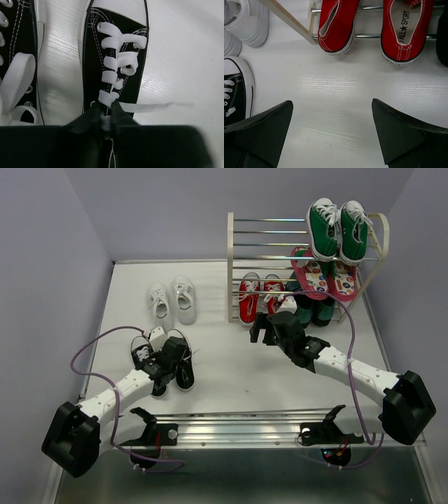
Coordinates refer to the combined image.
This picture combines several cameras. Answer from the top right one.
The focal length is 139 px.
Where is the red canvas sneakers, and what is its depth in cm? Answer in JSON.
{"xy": [336, 24], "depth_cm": 20.5}
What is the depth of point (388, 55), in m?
0.204
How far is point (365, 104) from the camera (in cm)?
26.7
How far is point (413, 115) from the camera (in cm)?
24.1
